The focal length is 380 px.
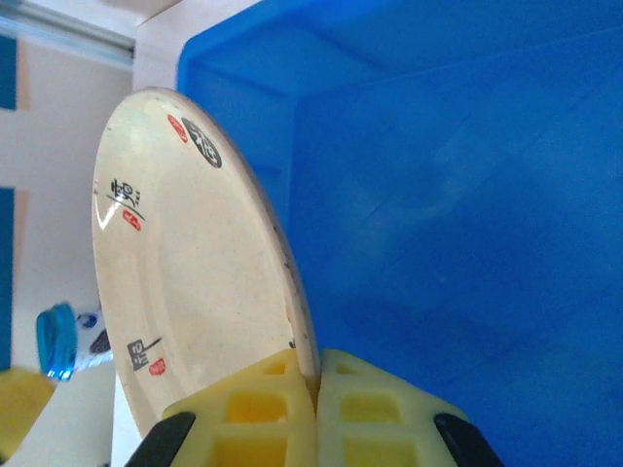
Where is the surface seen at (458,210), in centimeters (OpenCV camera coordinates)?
(8.1, -1.2, 20.8)

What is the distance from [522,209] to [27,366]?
69.2 centimetres

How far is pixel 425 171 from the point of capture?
0.726ft

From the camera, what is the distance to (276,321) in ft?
0.39

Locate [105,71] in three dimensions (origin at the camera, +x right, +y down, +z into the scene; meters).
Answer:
(-0.324, -0.258, 0.602)

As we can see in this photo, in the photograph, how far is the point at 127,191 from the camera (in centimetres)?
16.0

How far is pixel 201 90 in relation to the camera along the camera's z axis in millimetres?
252

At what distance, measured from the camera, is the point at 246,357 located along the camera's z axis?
0.14 metres

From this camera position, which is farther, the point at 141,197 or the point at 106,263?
the point at 106,263

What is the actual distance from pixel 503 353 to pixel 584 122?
0.377 ft

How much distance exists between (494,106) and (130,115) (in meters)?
0.17

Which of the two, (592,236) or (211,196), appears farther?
(592,236)

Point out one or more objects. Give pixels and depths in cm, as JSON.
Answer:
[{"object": "beige round plate", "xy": [196, 293], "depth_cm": 15.2}]

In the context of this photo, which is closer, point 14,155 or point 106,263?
point 106,263

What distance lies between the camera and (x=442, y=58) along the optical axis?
8.03 inches

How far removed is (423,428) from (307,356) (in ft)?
0.09

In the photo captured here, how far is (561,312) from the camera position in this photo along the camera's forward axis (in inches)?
6.83

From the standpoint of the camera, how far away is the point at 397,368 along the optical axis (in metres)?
0.24
